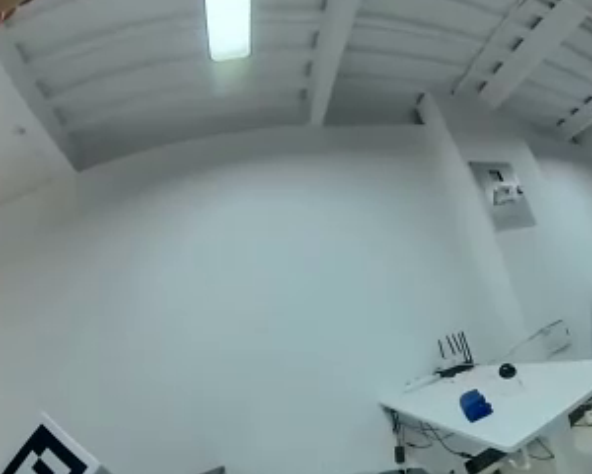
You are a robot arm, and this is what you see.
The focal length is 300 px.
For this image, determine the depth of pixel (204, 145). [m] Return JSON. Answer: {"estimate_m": 2.11}
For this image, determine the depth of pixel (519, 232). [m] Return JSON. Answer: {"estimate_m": 1.78}
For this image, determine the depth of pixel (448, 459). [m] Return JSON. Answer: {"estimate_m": 1.16}
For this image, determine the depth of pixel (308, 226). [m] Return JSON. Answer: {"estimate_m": 1.90}
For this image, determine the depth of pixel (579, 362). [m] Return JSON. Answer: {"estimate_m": 0.67}
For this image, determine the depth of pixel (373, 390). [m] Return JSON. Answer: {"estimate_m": 1.49}
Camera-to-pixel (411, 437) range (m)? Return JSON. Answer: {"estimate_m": 1.29}
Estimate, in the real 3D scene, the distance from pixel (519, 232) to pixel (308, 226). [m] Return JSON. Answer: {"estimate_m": 1.48}
